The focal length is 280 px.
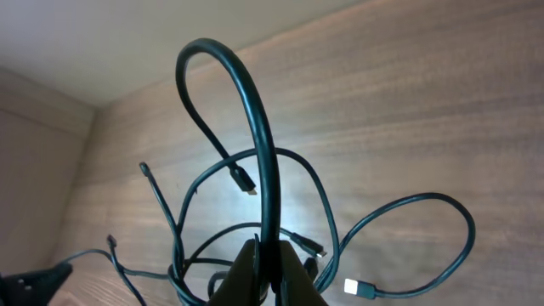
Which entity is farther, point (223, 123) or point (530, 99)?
point (223, 123)

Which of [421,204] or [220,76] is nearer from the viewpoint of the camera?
[421,204]

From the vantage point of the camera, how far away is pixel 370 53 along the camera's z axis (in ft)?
1.394

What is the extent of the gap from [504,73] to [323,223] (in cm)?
28.3

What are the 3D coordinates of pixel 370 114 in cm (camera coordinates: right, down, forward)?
(14.5, -5.5, 39.4)

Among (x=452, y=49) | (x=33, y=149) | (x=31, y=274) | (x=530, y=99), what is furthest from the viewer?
(x=33, y=149)

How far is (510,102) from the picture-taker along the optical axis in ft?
1.009

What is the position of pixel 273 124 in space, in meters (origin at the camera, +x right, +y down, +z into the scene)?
(0.007, -0.049, 0.486)

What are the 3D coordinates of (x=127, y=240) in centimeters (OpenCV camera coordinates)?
(-31.5, 19.8, 61.1)

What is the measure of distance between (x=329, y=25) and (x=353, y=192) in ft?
0.984

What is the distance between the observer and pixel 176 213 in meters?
0.552

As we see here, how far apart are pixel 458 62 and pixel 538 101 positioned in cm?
9.5

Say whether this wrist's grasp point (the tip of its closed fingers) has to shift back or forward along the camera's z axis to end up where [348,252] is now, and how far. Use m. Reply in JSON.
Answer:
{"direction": "forward", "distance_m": 0.257}

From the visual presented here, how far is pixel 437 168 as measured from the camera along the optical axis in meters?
0.327

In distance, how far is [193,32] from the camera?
0.572 metres

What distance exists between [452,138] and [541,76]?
0.347 feet

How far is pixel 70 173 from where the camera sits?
854mm

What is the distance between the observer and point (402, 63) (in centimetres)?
39.2

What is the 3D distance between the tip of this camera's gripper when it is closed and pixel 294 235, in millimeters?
313

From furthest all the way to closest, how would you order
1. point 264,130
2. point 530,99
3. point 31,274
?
point 31,274 > point 530,99 > point 264,130

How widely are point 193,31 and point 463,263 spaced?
58.8 centimetres

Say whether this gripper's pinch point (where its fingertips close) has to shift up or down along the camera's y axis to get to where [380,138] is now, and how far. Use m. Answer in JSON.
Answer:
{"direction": "up", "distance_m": 0.053}

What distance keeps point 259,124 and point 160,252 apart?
541mm

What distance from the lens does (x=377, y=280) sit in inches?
12.79

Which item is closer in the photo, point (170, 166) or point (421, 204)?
point (421, 204)

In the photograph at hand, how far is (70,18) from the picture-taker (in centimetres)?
55.6

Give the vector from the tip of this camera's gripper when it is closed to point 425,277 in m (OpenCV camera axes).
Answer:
(0.172, 0.103, 0.206)
